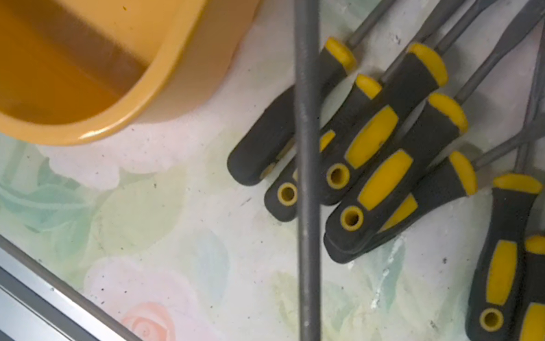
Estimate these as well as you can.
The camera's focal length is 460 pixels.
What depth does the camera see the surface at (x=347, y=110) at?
18.0 cm
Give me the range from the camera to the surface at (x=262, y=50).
19.7 cm
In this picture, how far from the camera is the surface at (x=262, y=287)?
20.0 cm
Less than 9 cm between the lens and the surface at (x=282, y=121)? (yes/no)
No
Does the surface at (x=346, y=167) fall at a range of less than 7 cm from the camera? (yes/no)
No
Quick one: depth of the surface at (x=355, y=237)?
16.5 cm
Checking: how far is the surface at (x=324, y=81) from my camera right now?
18.1 cm
